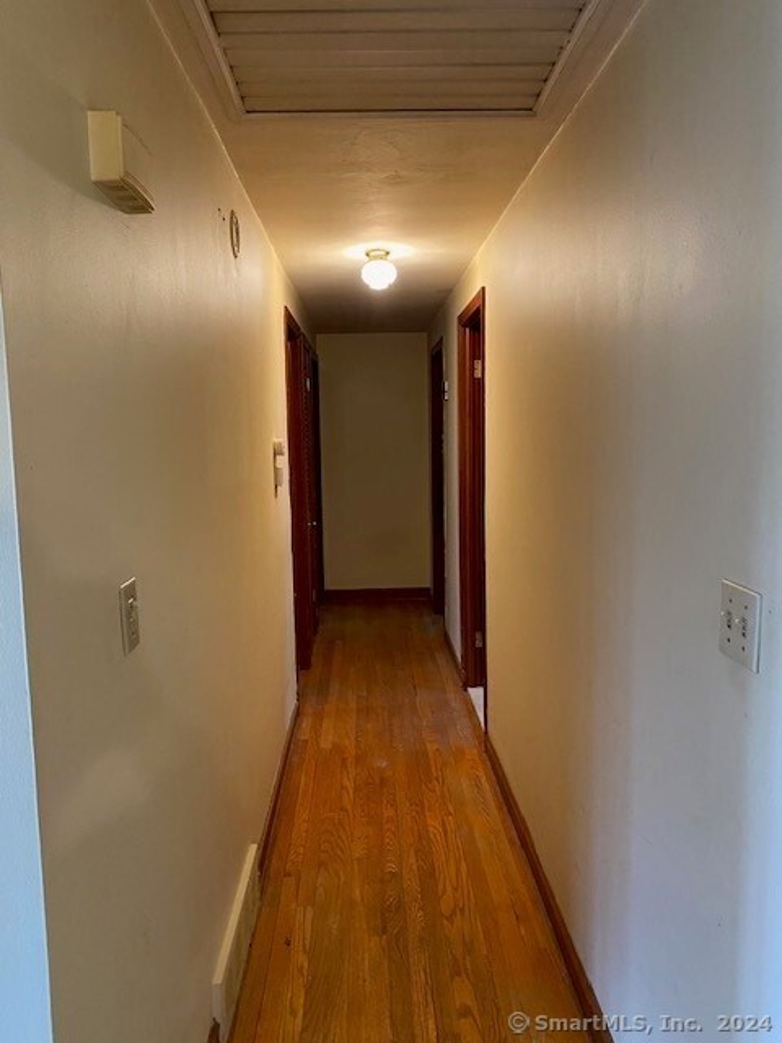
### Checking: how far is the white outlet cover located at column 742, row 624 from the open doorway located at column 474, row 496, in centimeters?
253.5 cm.

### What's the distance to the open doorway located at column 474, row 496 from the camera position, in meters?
3.915 m.

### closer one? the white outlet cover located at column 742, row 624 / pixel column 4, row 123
Pixel column 4, row 123.

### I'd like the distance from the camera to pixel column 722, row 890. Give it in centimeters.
146.6 cm.

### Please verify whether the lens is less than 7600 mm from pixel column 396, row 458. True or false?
True.

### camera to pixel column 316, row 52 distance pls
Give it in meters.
1.823 m.

